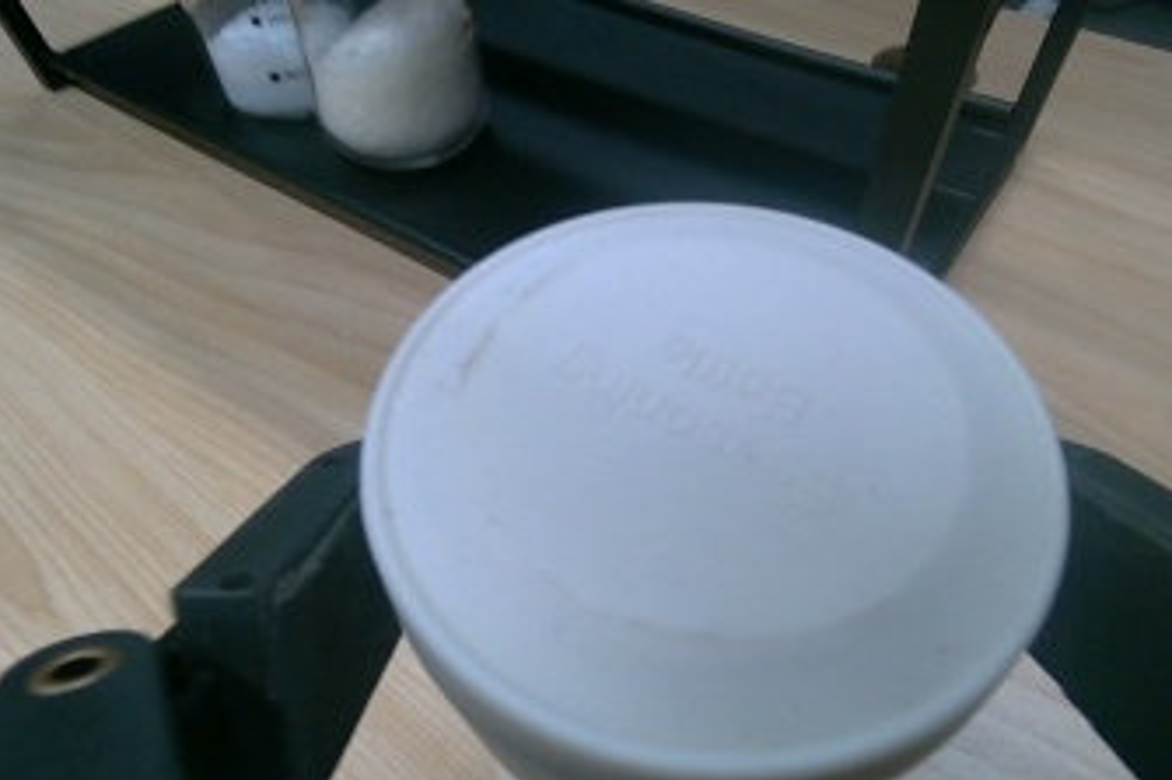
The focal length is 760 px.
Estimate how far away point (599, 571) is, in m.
0.062
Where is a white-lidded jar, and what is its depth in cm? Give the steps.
Pixel: (711, 491)
Opposite edges: (508, 248), (915, 757)
Span in pixels = sqrt((915 - 508)^2 + (757 - 248)^2) = 652 px
True span ≈ 6.2 cm
Depth = focal length * true span / span in pixels = 760 * 6.2 / 652 = 7.2 cm
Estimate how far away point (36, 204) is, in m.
0.299
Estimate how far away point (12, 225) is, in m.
0.291
